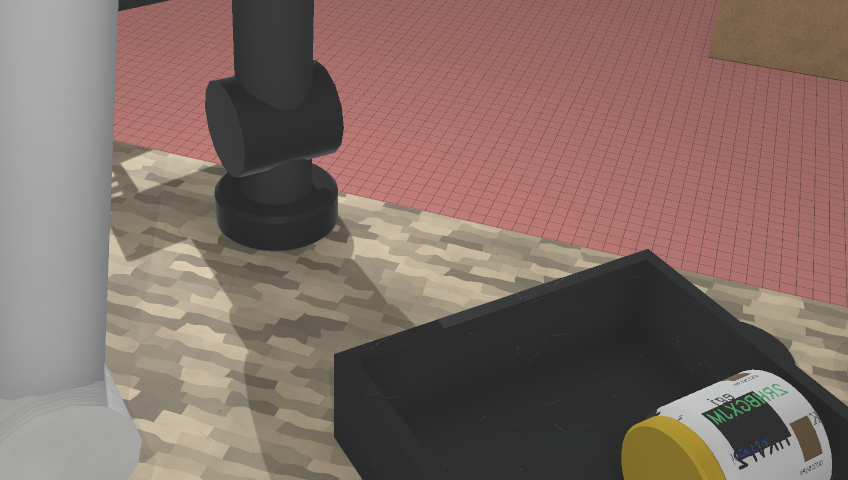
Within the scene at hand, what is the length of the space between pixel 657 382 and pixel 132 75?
255.6 centimetres

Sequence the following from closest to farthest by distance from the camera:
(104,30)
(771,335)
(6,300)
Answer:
(104,30) → (6,300) → (771,335)

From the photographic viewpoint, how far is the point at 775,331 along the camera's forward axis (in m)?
0.79

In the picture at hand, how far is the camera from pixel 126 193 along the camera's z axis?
0.90 meters

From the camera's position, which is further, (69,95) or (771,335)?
(771,335)

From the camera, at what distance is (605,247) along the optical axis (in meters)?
2.36

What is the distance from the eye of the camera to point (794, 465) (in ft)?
1.88

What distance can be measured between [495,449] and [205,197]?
389 mm

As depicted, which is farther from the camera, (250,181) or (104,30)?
(250,181)

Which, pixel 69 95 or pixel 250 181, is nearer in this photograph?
pixel 69 95

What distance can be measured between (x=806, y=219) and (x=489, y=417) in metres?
2.05

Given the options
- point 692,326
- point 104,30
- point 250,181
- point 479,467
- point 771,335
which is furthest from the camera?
point 250,181

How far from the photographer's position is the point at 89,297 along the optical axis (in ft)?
1.44

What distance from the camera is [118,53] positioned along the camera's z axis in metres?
3.10

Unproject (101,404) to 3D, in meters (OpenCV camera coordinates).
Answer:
(-0.148, 0.076, 0.456)

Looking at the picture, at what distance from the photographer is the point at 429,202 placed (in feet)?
8.15

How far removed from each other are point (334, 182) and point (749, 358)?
0.39 meters

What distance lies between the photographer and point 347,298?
79.4cm

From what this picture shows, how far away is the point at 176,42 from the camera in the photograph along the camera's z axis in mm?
3188

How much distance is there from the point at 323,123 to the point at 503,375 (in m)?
0.25

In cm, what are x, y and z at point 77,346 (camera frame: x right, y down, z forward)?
(-15.6, 4.8, 44.6)

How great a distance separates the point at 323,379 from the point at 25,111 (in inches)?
14.83

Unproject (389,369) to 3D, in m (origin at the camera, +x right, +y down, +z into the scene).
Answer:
(-0.022, 0.084, 0.645)
